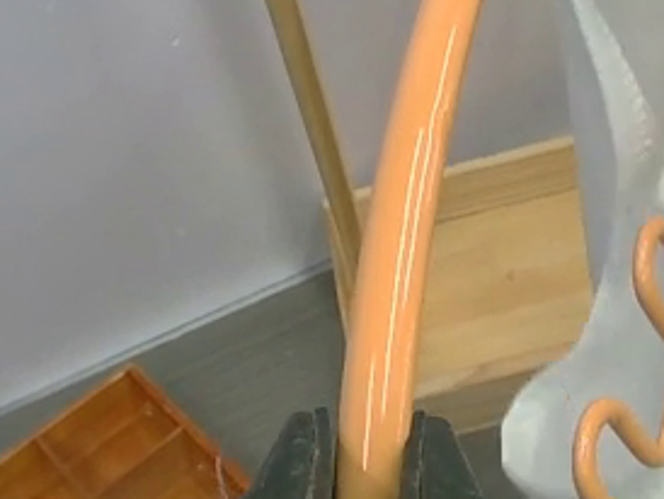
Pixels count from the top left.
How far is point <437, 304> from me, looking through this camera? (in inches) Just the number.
29.9

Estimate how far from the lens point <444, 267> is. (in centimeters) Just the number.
78.6

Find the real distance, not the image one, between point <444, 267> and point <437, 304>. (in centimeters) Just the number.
4.0

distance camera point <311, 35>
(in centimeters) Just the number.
73.1

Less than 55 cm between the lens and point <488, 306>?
no

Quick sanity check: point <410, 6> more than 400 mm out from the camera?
yes

